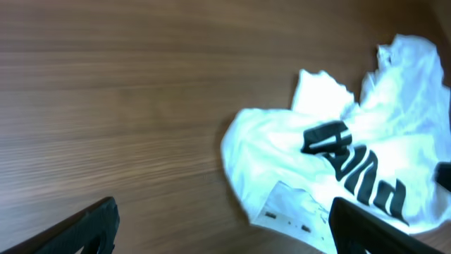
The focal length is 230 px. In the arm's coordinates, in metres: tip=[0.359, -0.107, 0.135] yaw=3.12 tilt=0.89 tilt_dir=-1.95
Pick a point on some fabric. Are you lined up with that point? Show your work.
Fabric: at (313, 152)
Spot straight below the gripper: (164, 211)
Offset right in the image ≈ 0.186 m
Offset up in the image ≈ 0.076 m
Image right, in the arm's axes = (cos(yaw), sin(yaw)) = (cos(3.12), sin(3.12)) = (-1.000, 0.022)
Image up, in the arm's axes = (-sin(yaw), cos(yaw)) = (-0.022, -1.000)
Move = offset right × image right + offset up × image up = 0.186 × (-1.000, 0.022) + 0.076 × (-0.022, -1.000) = (-0.188, -0.072) m
Goal = tip + move = (0.359, -0.107) + (-0.188, -0.072) = (0.171, -0.179) m
Distance to move = √((-0.188)² + (-0.072)²) = 0.201 m
Lined up (within 0.02 m)? 0.201 ≥ 0.02, so no
